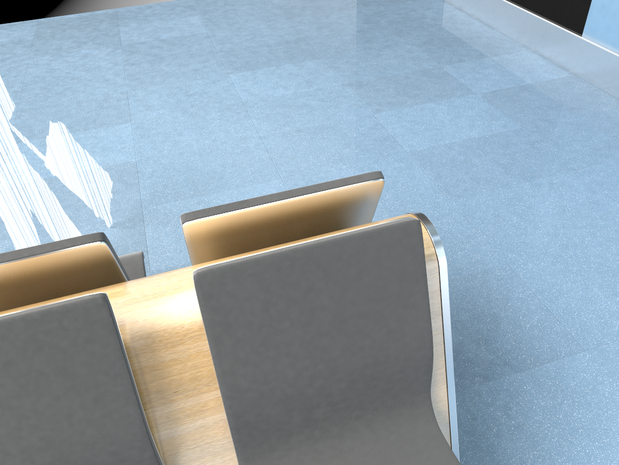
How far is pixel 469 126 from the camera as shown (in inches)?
127

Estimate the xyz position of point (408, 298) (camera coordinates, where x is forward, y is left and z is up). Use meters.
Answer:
(1.19, -0.22, -0.15)

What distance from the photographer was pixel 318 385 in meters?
1.19

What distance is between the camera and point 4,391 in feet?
3.29

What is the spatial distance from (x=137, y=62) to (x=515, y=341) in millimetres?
3554

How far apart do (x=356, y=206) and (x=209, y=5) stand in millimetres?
4640

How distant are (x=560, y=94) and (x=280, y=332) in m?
3.11

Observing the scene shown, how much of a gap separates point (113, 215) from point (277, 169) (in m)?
0.89

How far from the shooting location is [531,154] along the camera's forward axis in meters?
2.96

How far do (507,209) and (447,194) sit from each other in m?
0.30

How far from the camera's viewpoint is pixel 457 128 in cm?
322

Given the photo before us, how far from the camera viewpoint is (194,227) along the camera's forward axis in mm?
1206

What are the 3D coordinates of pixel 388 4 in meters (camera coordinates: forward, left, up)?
(5.07, -0.75, 2.15)

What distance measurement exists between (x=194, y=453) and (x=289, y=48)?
368 centimetres

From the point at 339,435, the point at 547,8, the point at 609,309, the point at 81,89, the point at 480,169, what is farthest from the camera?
the point at 547,8

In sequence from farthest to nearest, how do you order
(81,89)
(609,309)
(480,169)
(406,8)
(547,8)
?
(406,8) > (547,8) > (81,89) > (480,169) > (609,309)

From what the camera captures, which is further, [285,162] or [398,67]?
[398,67]

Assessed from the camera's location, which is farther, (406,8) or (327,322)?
(406,8)

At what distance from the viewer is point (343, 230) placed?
1.31 metres

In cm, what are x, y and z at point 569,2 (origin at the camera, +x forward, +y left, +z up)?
(410, -199, 175)

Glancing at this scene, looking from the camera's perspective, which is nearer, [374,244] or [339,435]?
[374,244]

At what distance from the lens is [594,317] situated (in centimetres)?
206

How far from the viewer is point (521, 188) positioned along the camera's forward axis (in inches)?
107
